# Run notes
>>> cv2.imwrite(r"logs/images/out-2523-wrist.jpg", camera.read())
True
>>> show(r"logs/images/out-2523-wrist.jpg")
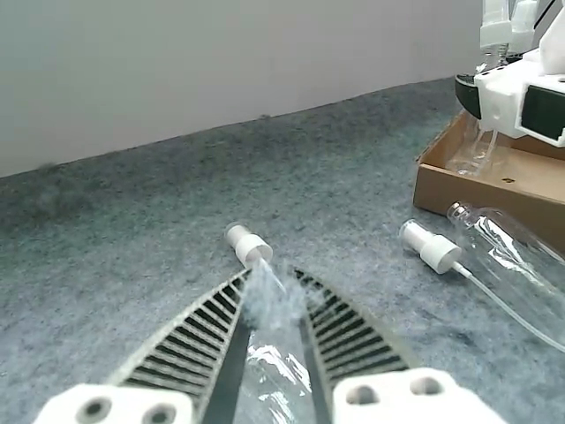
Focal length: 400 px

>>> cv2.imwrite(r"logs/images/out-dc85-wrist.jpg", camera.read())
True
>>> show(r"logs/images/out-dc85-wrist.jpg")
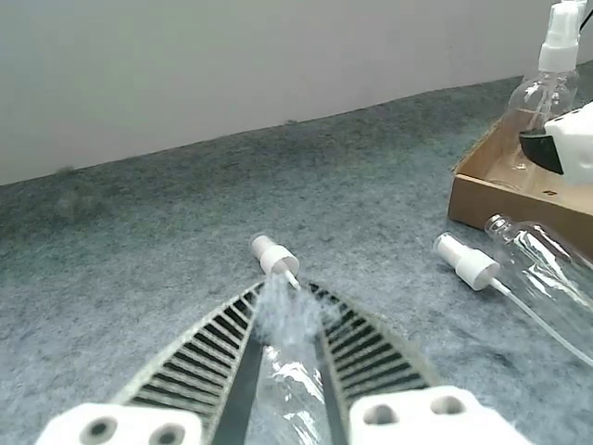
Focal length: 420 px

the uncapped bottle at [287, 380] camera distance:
0.217 m
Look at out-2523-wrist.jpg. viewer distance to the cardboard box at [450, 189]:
0.310 m
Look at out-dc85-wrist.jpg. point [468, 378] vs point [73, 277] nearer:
Point [468, 378]
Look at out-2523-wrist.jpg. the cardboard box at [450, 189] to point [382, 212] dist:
0.056 m
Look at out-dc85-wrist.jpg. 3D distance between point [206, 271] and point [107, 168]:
0.203 m
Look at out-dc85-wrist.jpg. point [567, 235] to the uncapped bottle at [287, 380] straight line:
0.212 m
